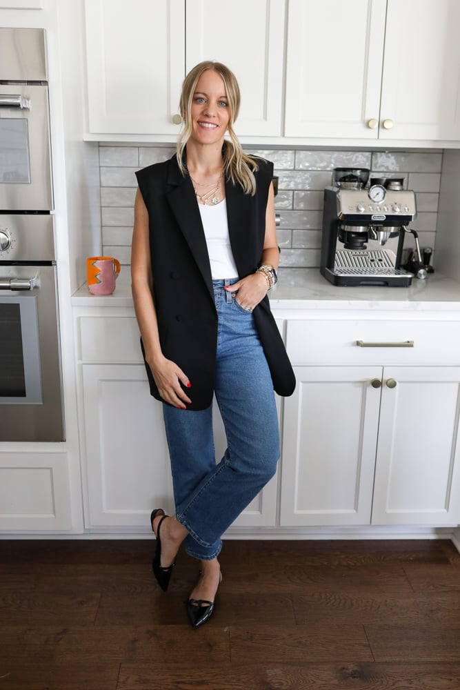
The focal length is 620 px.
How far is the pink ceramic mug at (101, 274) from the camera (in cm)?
201.0
